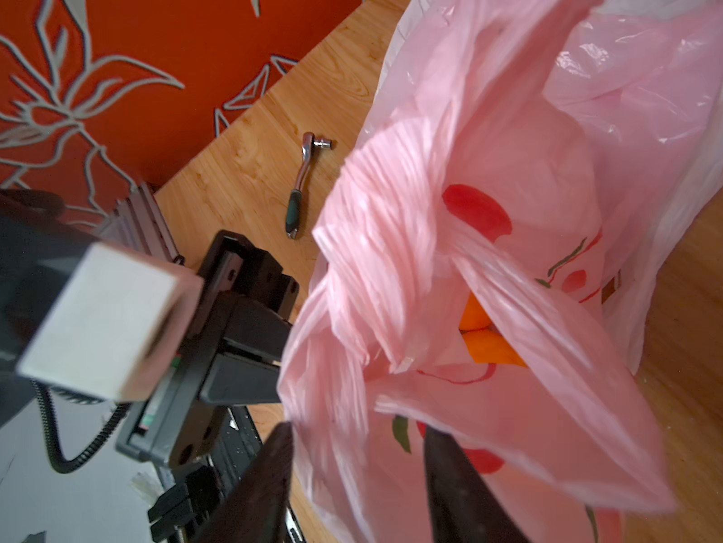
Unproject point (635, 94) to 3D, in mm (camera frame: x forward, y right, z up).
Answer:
(309, 280, 169)

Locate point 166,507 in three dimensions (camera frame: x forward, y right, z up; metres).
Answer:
(0.327, -0.208, -0.235)

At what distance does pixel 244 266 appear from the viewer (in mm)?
157

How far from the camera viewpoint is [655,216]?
28.0 cm

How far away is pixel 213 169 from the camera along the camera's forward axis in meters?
0.508

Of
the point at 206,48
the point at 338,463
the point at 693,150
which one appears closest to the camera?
the point at 338,463

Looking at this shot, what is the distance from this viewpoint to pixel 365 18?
1.680 feet

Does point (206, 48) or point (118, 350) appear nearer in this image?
point (118, 350)

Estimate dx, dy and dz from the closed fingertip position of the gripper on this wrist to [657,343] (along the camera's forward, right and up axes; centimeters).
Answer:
(18.9, 27.5, -1.4)

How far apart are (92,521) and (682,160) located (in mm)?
754

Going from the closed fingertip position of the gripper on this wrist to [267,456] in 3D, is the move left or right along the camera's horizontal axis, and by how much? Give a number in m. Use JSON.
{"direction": "left", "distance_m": 0.024}

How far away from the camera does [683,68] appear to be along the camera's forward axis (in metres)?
0.287

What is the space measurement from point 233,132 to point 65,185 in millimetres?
278

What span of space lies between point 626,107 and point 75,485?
0.787 meters

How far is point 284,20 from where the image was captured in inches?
20.18

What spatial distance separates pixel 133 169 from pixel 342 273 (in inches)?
24.36

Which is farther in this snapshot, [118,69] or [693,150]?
[118,69]

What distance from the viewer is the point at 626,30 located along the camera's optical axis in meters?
0.312

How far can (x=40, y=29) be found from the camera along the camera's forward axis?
36.1cm

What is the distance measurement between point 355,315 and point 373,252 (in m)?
0.019

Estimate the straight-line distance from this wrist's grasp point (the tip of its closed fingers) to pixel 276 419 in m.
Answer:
0.304

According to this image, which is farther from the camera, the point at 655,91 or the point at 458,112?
the point at 655,91

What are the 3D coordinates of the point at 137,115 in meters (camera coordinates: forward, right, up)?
(0.481, -0.361, 0.235)

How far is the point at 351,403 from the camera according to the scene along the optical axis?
0.316 ft

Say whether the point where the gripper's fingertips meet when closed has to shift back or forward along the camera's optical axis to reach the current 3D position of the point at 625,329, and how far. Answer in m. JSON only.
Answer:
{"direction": "forward", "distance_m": 0.179}

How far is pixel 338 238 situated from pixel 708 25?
1.438 feet

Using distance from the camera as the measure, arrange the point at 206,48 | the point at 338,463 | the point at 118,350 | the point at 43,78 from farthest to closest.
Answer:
the point at 206,48 → the point at 43,78 → the point at 338,463 → the point at 118,350
